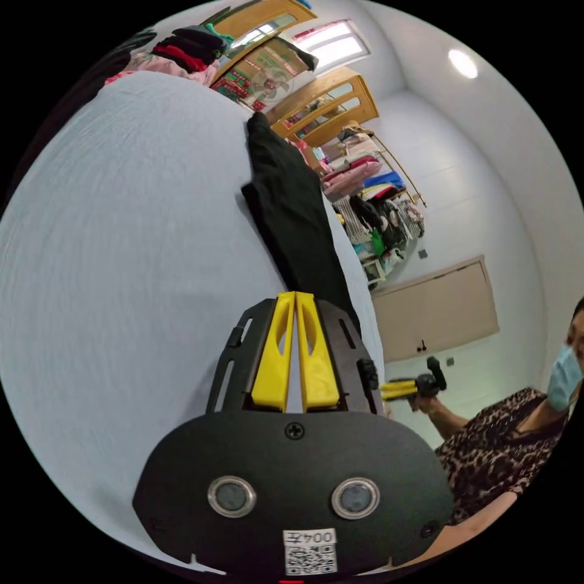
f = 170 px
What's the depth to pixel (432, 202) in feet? 6.2
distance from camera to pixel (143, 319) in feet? 0.4
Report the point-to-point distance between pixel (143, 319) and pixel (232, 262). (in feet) 0.5
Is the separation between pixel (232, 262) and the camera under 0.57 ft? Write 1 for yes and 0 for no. 0
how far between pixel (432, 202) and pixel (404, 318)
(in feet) 6.4
